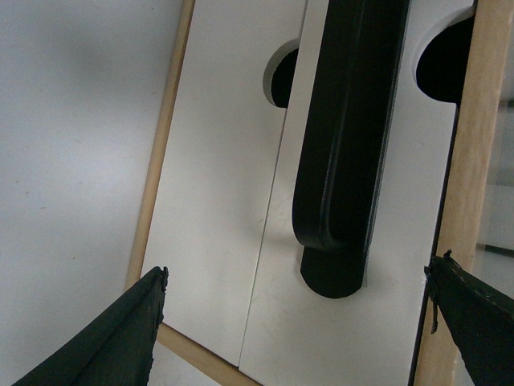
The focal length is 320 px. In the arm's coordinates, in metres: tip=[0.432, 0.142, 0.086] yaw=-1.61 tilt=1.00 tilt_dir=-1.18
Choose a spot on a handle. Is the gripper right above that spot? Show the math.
Handle: at (345, 140)
Where the gripper would land: (46, 202)
Offset right in the picture ≈ 0.035 m
Offset up in the picture ≈ 0.040 m
Picture right, in the arm's axes = (cos(yaw), sin(yaw)) = (cos(-1.61), sin(-1.61)) = (-0.039, -0.999)
Picture up, in the arm's axes = (-sin(yaw), cos(yaw)) = (0.999, -0.039)
Move = offset right × picture right + offset up × picture up = 0.035 × (-0.039, -0.999) + 0.040 × (0.999, -0.039) = (0.039, -0.037) m
Target = tip + move = (0.432, 0.142) + (0.039, -0.037) = (0.471, 0.105) m
Length of the move = √(0.039² + (-0.037)²) = 0.054 m
Lined up (within 0.02 m)? 0.054 ≥ 0.02, so no
